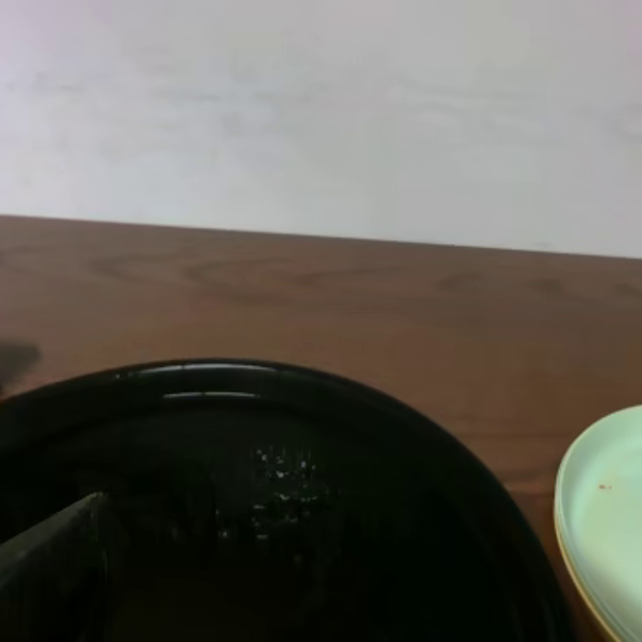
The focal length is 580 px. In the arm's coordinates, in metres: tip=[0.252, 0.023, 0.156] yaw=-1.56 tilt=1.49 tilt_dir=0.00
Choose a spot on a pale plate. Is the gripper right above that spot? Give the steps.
Pale plate: at (641, 457)
Spot straight below the gripper: below the picture
Error right in the picture ≈ 0.147 m
Error up in the picture ≈ 0.184 m
Picture right, in the arm's axes = (cos(yaw), sin(yaw)) = (cos(-1.56), sin(-1.56)) = (0.011, -1.000)
Picture up, in the arm's axes = (-sin(yaw), cos(yaw)) = (1.000, 0.011)
Move = error right × picture right + error up × picture up = 0.147 × (0.011, -1.000) + 0.184 × (1.000, 0.011) = (0.186, -0.145) m
Target = tip + move = (0.252, 0.023) + (0.186, -0.145) = (0.438, -0.122) m
Length of the move = √(0.186² + (-0.145)²) = 0.236 m
Lined up (within 0.02 m)? 0.236 ≥ 0.02, so no
